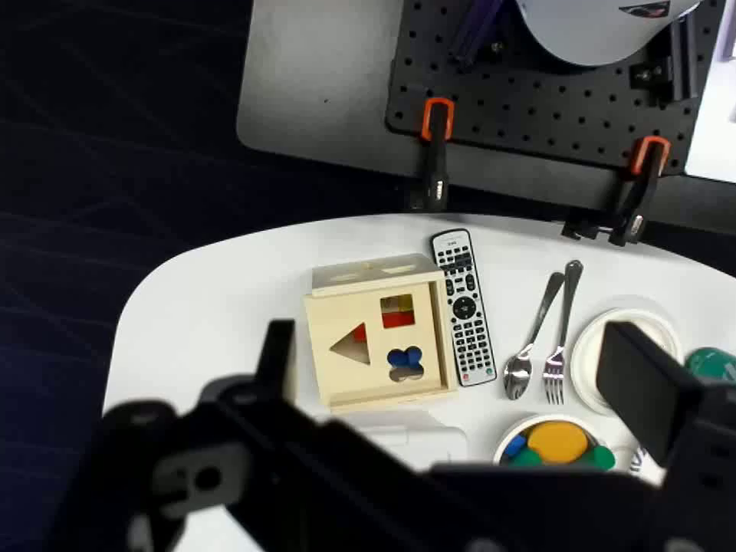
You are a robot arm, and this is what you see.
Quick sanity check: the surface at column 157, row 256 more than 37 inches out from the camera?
Yep.
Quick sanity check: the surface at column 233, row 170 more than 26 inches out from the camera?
Yep.
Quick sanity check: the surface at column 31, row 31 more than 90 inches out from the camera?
Nope.
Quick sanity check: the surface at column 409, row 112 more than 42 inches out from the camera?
Nope.
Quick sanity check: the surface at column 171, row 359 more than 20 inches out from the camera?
Yep.
